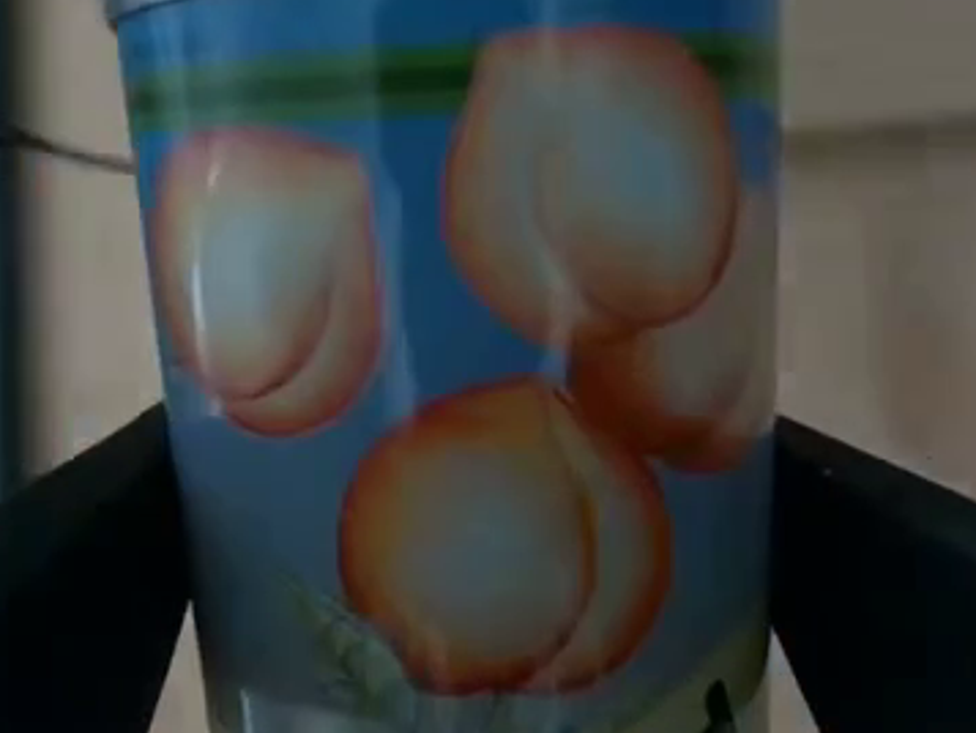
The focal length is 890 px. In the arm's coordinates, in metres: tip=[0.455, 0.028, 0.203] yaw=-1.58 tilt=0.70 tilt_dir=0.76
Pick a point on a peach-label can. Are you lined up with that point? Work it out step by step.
Peach-label can: at (471, 351)
Spot straight below the gripper: (490, 459)
Offset right in the picture ≈ 0.017 m, after correcting for the viewing angle (in raw pixels, the point is left of the landing spot)
Offset up in the picture ≈ 0.010 m
Picture right, in the arm's axes = (cos(yaw), sin(yaw)) = (cos(-1.58), sin(-1.58)) = (-0.009, -1.000)
Picture up, in the arm's axes = (-sin(yaw), cos(yaw)) = (1.000, -0.009)
Move = offset right · picture right + offset up · picture up = 0.017 · (-0.009, -1.000) + 0.010 · (1.000, -0.009) = (0.010, -0.017) m
Target = tip + move = (0.455, 0.028) + (0.010, -0.017) = (0.465, 0.011) m
Distance to move = √(0.010² + (-0.017)²) = 0.01972 m
Lined up (within 0.02 m)? 0.01972 < 0.02, so yes
